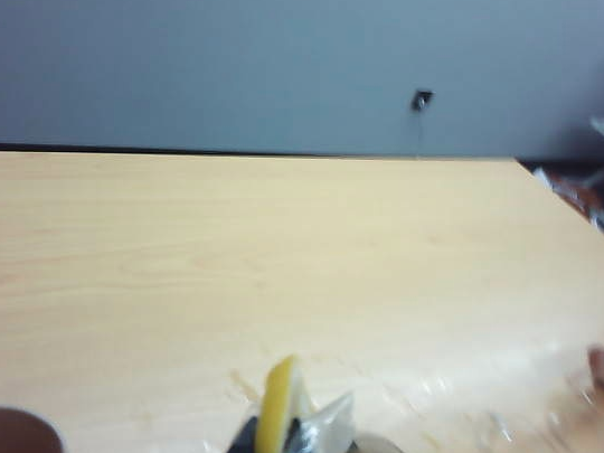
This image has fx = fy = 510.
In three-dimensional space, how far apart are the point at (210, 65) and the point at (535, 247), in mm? About 1369 mm
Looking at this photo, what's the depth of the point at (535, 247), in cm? About 69.6 cm
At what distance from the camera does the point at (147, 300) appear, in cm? About 44.4 cm
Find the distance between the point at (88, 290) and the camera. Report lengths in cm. About 43.6 cm
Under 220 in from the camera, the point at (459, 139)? Yes
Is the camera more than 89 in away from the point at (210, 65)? No
